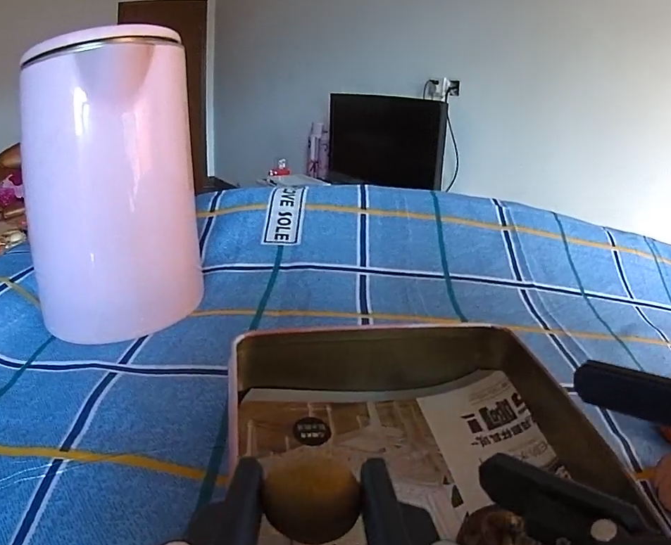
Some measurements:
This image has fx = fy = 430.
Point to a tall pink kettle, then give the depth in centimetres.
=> column 108, row 185, 24.2 cm
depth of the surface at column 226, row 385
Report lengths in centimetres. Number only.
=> 23.3
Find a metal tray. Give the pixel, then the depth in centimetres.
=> column 536, row 372, 19.6 cm
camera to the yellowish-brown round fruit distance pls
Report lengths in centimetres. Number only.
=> 9.4
